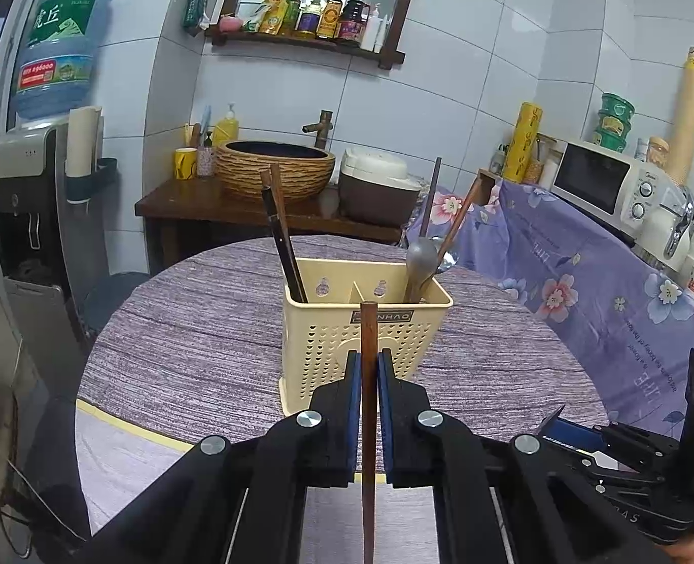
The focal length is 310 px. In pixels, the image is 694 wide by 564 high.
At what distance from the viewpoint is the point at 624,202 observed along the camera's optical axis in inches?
24.89

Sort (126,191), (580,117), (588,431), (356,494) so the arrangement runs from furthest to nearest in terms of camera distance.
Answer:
(580,117)
(126,191)
(356,494)
(588,431)

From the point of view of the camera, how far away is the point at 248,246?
1.986 feet

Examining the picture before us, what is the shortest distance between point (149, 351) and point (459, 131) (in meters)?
1.362

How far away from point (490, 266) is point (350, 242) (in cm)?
53.1

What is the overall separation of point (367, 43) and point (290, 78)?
12.66 inches

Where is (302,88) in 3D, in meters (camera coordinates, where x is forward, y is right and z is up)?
(1.024, -0.183, 0.741)

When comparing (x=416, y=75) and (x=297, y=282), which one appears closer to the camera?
(x=297, y=282)

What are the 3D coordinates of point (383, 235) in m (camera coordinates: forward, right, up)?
(0.877, 0.104, 0.134)

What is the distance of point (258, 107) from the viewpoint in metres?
1.036

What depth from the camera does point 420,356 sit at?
29.1 centimetres

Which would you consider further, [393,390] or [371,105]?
[371,105]

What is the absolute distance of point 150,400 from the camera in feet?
0.884

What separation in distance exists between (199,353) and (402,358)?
0.800 ft

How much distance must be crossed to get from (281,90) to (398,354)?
44.44 inches

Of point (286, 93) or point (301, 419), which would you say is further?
point (286, 93)

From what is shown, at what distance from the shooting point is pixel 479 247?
35.32 inches

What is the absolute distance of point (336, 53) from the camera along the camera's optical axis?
3.154 feet

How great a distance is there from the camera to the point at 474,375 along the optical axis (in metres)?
0.402

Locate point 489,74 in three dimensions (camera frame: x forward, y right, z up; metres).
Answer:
(1.051, 0.614, 0.926)

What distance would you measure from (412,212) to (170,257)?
757 millimetres

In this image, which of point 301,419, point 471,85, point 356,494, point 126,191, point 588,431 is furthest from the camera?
point 471,85

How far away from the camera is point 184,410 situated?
27.5 cm
